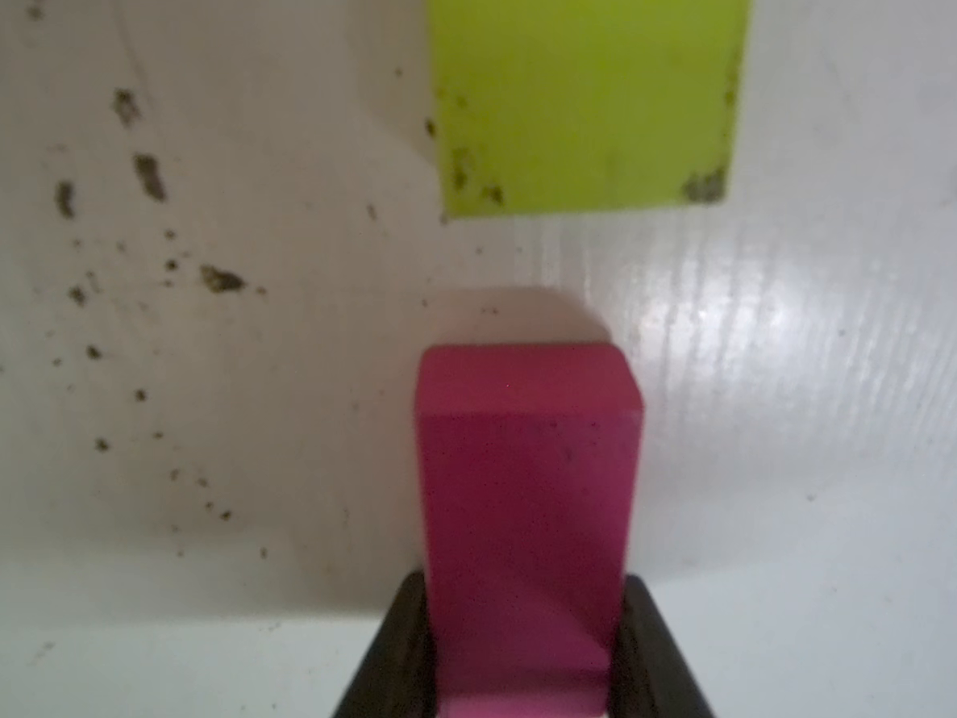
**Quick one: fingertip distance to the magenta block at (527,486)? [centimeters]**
4.0

